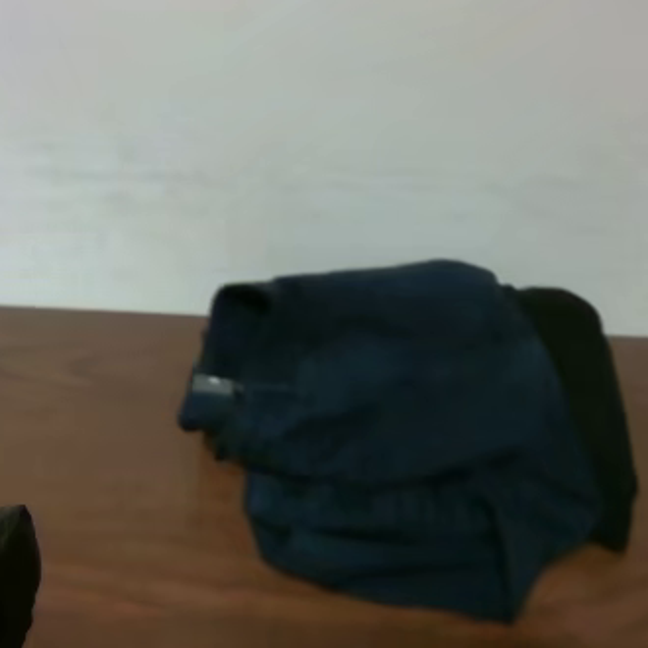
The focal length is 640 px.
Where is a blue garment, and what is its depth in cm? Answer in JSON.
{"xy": [378, 395], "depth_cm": 42.5}
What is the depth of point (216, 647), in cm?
32.3
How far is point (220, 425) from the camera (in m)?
0.410
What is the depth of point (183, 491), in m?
0.423
